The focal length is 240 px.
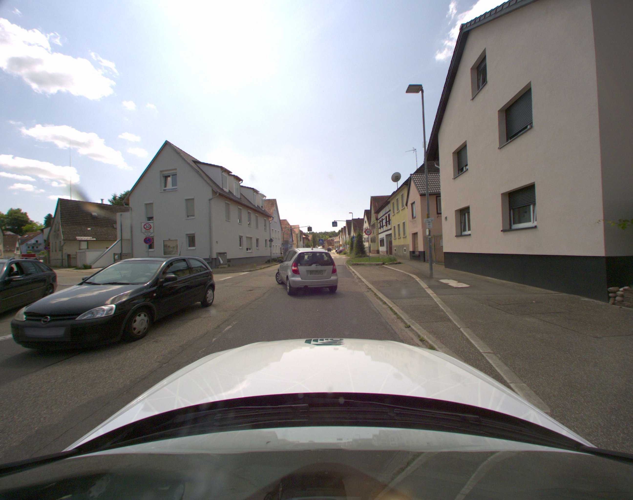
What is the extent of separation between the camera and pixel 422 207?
18396 mm

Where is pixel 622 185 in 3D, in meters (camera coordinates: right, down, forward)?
(6.32, -1.30, 4.96)

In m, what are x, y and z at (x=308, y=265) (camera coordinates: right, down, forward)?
(-0.42, 0.55, 7.84)

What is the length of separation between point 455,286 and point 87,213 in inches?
1879

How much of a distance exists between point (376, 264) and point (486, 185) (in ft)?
36.1

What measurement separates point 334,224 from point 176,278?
3512 centimetres

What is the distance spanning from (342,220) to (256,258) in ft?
52.3

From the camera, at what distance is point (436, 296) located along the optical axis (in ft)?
22.0

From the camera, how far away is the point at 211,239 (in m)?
20.0

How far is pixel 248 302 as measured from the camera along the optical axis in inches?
270

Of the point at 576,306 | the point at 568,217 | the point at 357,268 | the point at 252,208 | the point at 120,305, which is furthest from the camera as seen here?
the point at 252,208

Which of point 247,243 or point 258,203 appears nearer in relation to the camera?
point 247,243

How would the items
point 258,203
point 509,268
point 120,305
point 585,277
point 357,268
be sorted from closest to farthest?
point 120,305 < point 585,277 < point 509,268 < point 357,268 < point 258,203

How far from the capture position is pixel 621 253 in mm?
4929

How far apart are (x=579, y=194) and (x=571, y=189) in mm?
259

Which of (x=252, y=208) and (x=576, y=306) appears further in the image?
(x=252, y=208)

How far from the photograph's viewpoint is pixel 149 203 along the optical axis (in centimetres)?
2150

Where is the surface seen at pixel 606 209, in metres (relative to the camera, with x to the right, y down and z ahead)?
(6.00, -0.82, 4.98)

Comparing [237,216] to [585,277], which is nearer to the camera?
[585,277]

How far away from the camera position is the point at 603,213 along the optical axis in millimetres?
4983

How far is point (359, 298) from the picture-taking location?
718 centimetres

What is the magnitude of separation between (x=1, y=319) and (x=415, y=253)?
71.2 feet

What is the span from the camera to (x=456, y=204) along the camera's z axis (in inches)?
448
